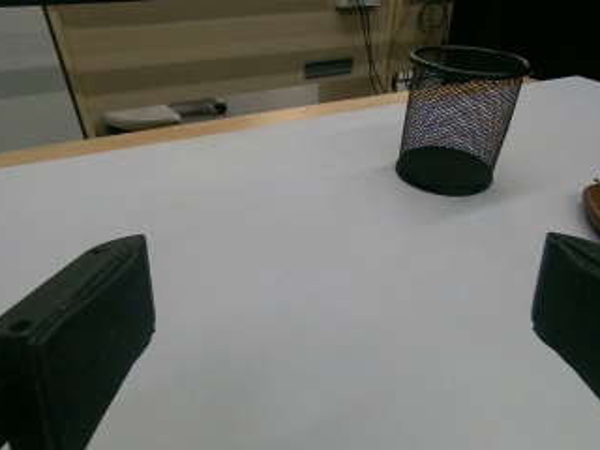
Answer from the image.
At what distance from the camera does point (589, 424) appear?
17.4 cm.
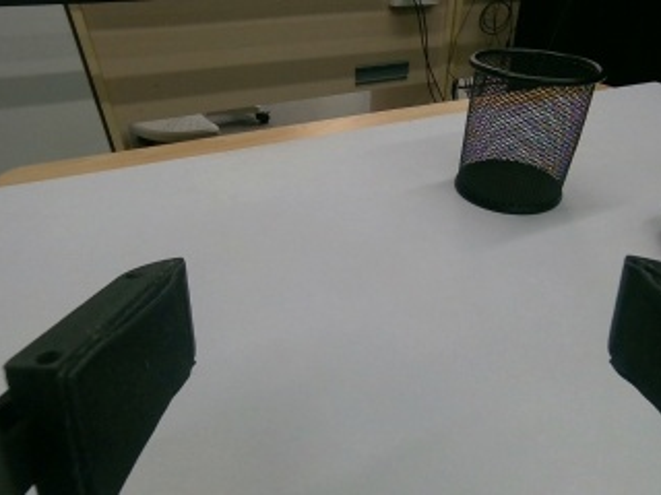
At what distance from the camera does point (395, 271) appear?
27.5 cm.
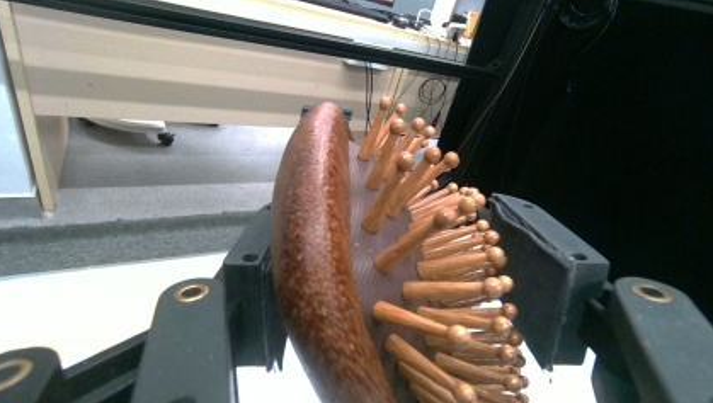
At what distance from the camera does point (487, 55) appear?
123.3 cm.
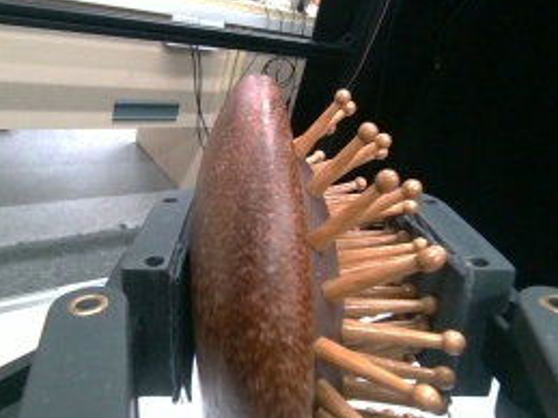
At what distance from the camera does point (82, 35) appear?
115.4 cm.
